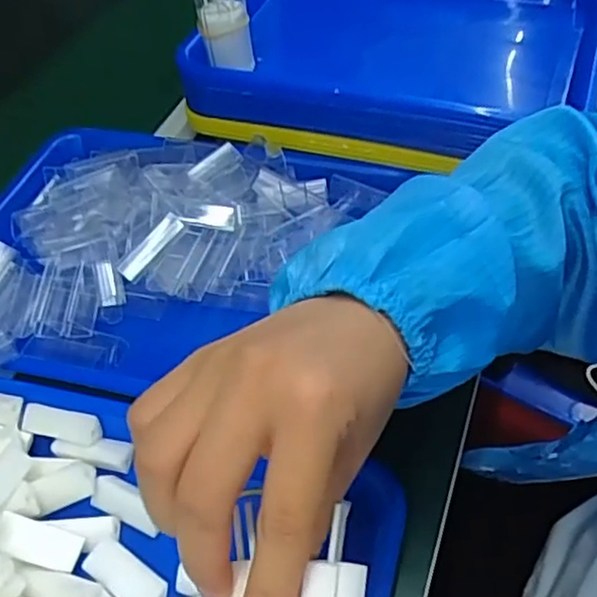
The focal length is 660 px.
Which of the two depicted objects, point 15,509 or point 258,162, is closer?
point 15,509

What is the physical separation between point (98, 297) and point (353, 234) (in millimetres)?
245

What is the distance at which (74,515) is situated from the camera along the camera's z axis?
0.361 m

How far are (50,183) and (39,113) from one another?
681mm

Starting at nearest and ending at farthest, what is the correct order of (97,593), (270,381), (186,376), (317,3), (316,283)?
(270,381) < (186,376) < (316,283) < (97,593) < (317,3)

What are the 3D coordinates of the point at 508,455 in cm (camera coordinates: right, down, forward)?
(19.9, 15.0, 61.3)

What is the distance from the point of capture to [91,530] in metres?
0.354

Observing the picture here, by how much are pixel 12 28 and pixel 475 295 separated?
0.963m

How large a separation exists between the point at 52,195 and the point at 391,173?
265 mm

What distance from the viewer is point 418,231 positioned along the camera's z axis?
0.287 m

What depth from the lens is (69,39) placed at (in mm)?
1010

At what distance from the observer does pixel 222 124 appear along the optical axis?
0.568 m

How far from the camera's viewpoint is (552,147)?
0.367m

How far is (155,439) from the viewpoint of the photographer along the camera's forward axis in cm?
20.6

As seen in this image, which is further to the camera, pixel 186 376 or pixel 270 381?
pixel 186 376

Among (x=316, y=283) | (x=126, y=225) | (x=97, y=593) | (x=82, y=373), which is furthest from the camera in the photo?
(x=126, y=225)

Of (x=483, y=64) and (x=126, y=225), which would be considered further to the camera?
(x=483, y=64)

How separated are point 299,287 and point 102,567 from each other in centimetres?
18.9

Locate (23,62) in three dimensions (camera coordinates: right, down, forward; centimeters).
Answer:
(-42.8, -36.5, 105.4)

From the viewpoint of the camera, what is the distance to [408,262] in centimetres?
27.6

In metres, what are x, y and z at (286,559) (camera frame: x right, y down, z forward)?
(-0.004, 0.080, 0.197)

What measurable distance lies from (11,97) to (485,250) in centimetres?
103.0

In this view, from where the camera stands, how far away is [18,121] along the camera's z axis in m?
1.147
